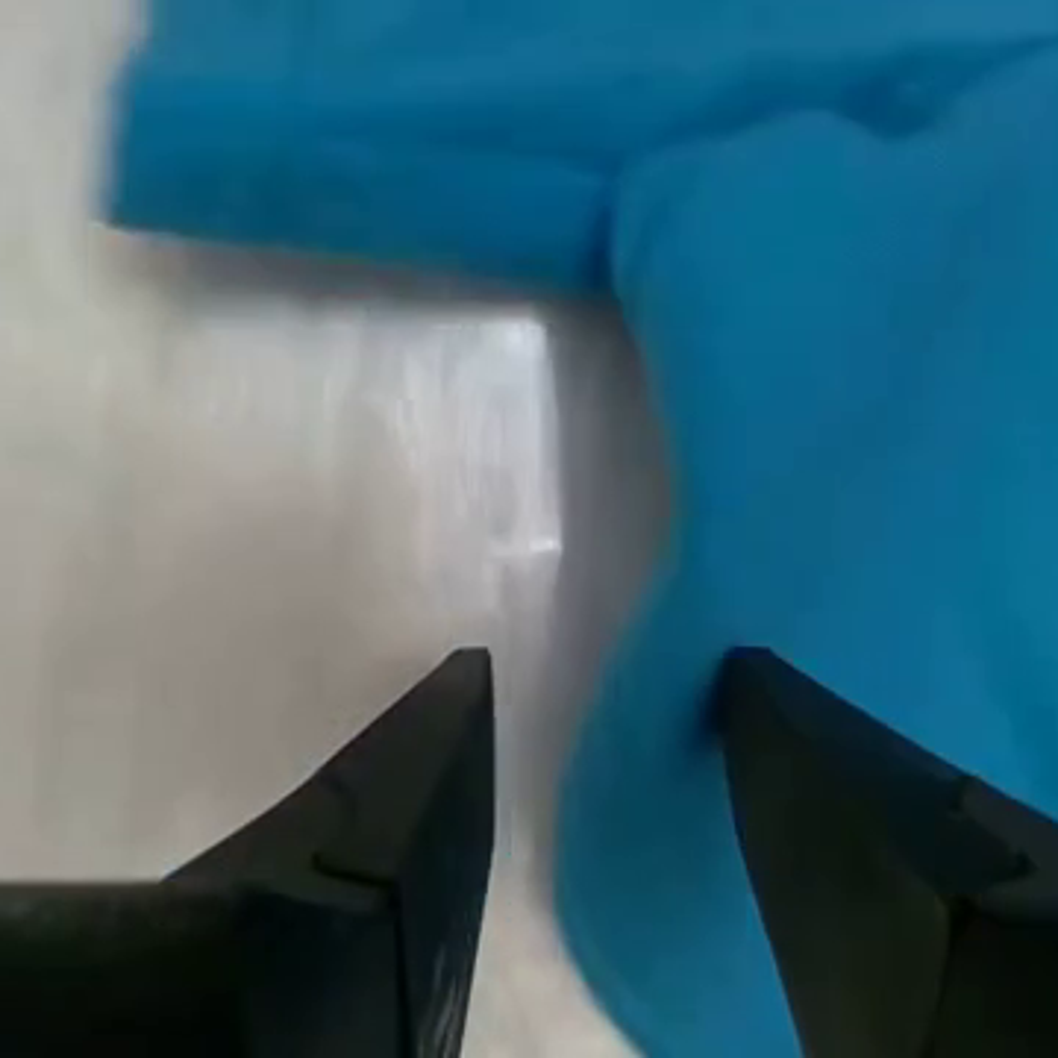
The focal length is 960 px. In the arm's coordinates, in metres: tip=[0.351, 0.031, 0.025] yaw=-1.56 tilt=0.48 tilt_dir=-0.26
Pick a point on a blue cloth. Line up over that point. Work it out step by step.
Blue cloth: pixel (1030, 280)
Spot straight below the gripper: (566, 683)
Offset right in the image: about 0.064 m
Offset up in the image: about 0.056 m
Image right, in the arm's axes = (cos(yaw), sin(yaw)) = (cos(-1.56), sin(-1.56)) = (0.011, -1.000)
Image up, in the arm's axes = (-sin(yaw), cos(yaw)) = (1.000, 0.011)
Move = offset right * image right + offset up * image up = 0.064 * (0.011, -1.000) + 0.056 * (1.000, 0.011) = (0.057, -0.063) m
New position = tip + move = (0.351, 0.031) + (0.057, -0.063) = (0.408, -0.032) m
Length of the move = sqrt(0.057^2 + (-0.063)^2) = 0.085 m
Lined up before the move (within 0.02 m)? 0.085 >= 0.02, so no
